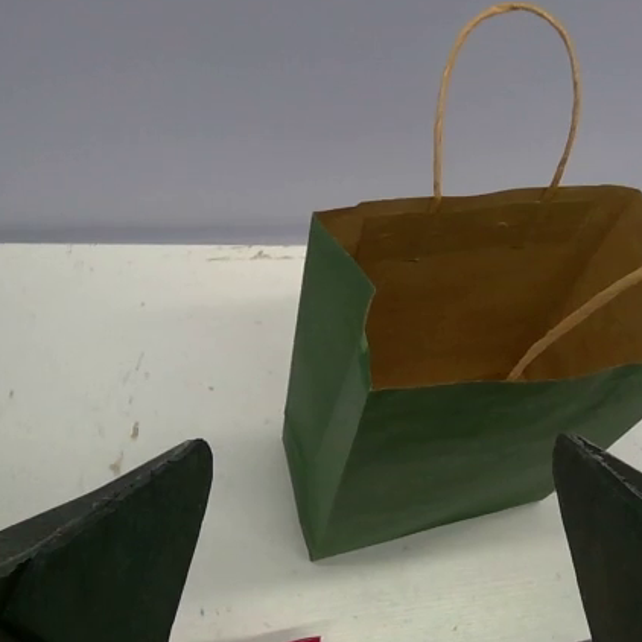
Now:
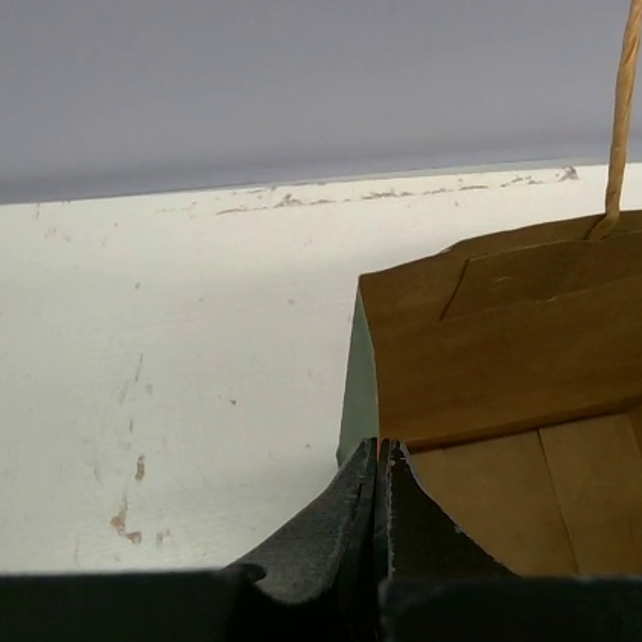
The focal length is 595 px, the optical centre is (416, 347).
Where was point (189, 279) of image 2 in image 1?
[182, 302]
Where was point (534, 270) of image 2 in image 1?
[411, 230]
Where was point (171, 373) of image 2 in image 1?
[164, 366]
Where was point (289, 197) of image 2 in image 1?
[261, 252]
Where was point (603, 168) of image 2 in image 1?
hidden
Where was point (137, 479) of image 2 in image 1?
[132, 438]
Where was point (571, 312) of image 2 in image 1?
[438, 273]
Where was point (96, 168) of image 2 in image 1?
[118, 222]
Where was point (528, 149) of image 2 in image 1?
hidden
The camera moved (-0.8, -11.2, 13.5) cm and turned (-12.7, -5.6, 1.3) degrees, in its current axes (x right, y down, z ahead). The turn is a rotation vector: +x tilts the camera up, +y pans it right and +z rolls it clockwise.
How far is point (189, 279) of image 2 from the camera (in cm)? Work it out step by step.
Match in image 1: (182, 302)
Lens distortion: small
With the camera's turn undone = (182, 302) rotated by (12.7, 5.6, -1.3) degrees = (237, 173)
Parallax in y = 173 - 279 = -106 px
Pixels from centre = 173 - 347 = -174 px
Depth = (focal length * move down - pixels from centre * move ahead) / parallax = (595 * (-11.2) - (-174) * 13.5) / (-106) = (-6664 - (-2349)) / (-106) = -4315 / (-106) = 40.7 cm
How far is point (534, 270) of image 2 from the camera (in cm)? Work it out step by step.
Match in image 1: (411, 230)
Lens distortion: small
With the camera's turn undone = (411, 230) rotated by (12.7, 5.6, -1.3) degrees = (467, 83)
Parallax in y = 83 - 270 = -187 px
Pixels from centre = 83 - 347 = -264 px
Depth = (focal length * move down - pixels from centre * move ahead) / parallax = (595 * (-11.2) - (-264) * 13.5) / (-187) = (-6664 - (-3564)) / (-187) = -3100 / (-187) = 16.6 cm
